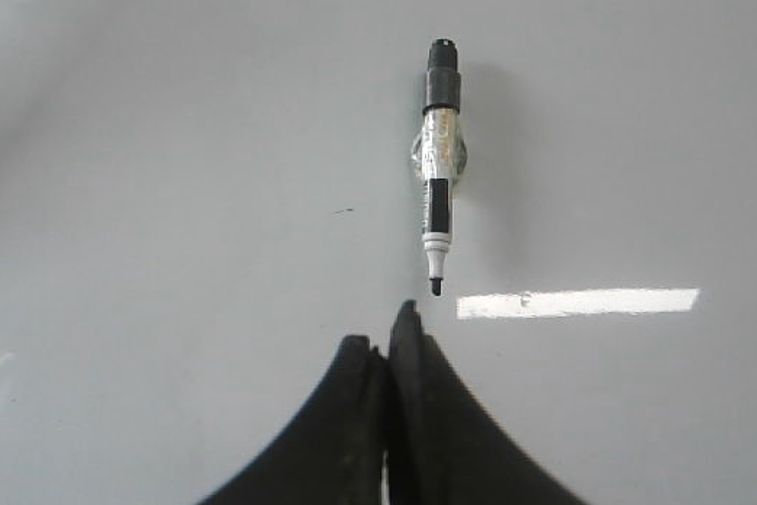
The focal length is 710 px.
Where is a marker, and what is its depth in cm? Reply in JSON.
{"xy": [440, 153], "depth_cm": 36.3}
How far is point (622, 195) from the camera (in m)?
0.379
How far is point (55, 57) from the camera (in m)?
0.408
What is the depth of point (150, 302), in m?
0.376
